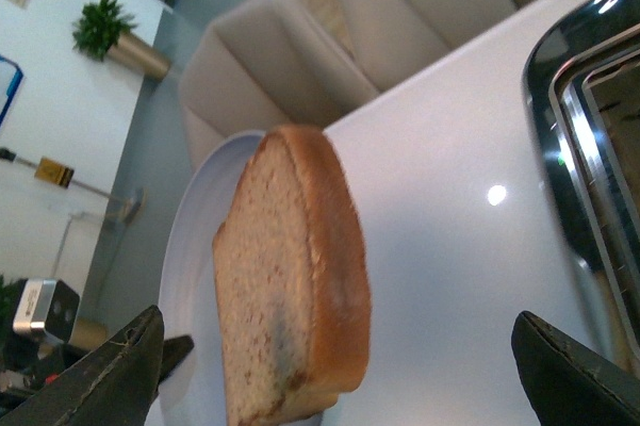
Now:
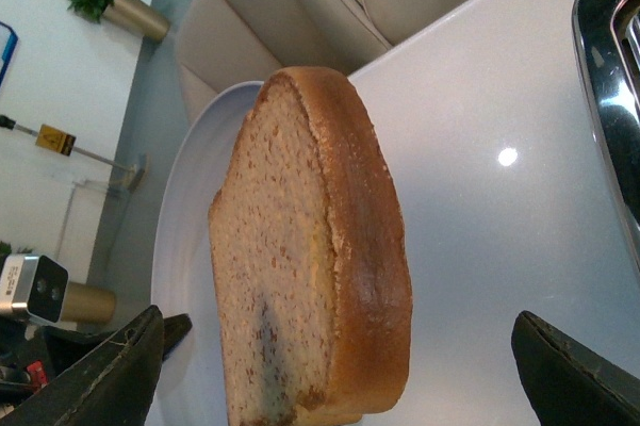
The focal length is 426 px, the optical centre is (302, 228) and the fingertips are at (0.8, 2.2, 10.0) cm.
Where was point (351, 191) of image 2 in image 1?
[326, 221]
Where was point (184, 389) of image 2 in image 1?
[186, 402]
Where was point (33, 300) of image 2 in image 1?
[50, 321]
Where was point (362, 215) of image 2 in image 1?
[334, 239]
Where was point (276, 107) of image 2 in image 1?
[272, 156]
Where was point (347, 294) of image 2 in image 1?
[321, 295]
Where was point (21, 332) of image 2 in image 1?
[35, 352]
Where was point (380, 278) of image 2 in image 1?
[346, 284]
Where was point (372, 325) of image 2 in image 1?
[340, 319]
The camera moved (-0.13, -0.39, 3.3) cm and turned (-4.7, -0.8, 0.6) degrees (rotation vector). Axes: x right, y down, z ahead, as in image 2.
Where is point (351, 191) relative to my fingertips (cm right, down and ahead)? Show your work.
In image 1: (326, 221)
Lens distortion: small
Without the rotation = (326, 221) rotated by (4.7, 0.8, -0.6) degrees = (332, 186)
Parallax in x = 332 - 351 = -19 px
Pixels from centre = 332 - 302 = 30 px
Depth = (focal length × move right - pixels from centre × move ahead) / parallax = (426 × (-0.13) - 30 × 3.3) / (-19) = (-55.38 - 99) / (-19) = -154.38 / (-19) = 8.1 cm
Right of the camera = (x - centre x) × depth / focal length = (351 - 302) × 8.1 / 426 = 0.9 cm
Down from the camera = (y - centre y) × depth / focal length = (191 - 228) × 8.1 / 426 = -0.7 cm
From the fingertips = (right, down, depth) - fingertips = (0.9, -0.7, 8.1) - (0.8, 2.2, 10.0) = (0.1, -2.9, -1.9) cm
Would closing now pinch that exact spot? no
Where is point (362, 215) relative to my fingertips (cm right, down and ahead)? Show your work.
In image 1: (334, 239)
Lens distortion: small
Without the rotation = (334, 239) rotated by (4.7, 0.8, -0.6) degrees = (340, 204)
Parallax in x = 340 - 362 = -22 px
Pixels from centre = 340 - 302 = 38 px
Depth = (focal length × move right - pixels from centre × move ahead) / parallax = (426 × (-0.13) - 38 × 3.3) / (-22) = (-55.38 - 125.4) / (-22) = -180.78 / (-22) = 8.2 cm
Right of the camera = (x - centre x) × depth / focal length = (362 - 302) × 8.2 / 426 = 1.2 cm
Down from the camera = (y - centre y) × depth / focal length = (215 - 228) × 8.2 / 426 = -0.3 cm
From the fingertips = (right, down, depth) - fingertips = (1.2, -0.3, 8.2) - (0.8, 2.2, 10.0) = (0.4, -2.5, -1.8) cm
Would closing now pinch that exact spot? no
